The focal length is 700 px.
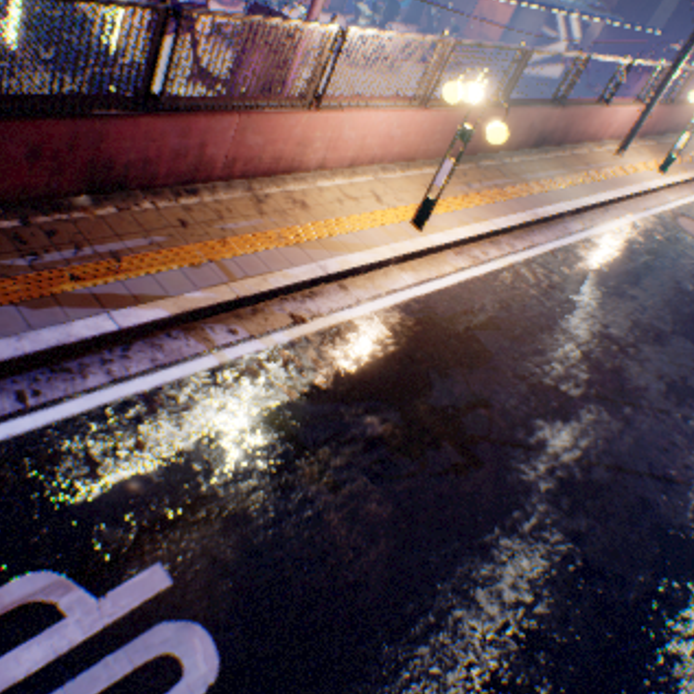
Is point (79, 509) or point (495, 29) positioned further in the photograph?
point (495, 29)

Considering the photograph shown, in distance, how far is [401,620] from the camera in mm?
5656

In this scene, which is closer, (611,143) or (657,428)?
(657,428)

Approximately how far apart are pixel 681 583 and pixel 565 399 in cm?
239

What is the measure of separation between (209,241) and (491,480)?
13.2 ft

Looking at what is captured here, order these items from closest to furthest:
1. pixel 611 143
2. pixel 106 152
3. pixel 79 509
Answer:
1. pixel 79 509
2. pixel 106 152
3. pixel 611 143

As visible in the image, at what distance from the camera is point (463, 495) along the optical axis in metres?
6.87

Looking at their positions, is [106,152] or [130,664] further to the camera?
[106,152]

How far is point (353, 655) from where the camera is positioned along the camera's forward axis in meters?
5.30

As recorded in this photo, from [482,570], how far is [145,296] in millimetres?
4017

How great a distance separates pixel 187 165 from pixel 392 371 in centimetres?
351

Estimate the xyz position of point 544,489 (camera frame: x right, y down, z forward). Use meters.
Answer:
(2.03, 1.42, 7.38)

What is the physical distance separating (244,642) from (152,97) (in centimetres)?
547

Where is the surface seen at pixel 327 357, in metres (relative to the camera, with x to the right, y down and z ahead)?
(-0.21, 0.08, 7.59)

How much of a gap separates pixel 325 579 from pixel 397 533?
864mm

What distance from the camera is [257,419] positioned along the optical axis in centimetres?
658

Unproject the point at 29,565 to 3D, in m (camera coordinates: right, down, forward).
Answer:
(-2.11, 1.42, 4.88)

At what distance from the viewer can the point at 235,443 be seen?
6.28 m

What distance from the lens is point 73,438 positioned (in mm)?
5696

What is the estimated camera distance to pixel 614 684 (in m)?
5.98

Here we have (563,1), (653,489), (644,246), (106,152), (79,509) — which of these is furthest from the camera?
(563,1)

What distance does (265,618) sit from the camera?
525cm

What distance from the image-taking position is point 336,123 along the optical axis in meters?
9.72
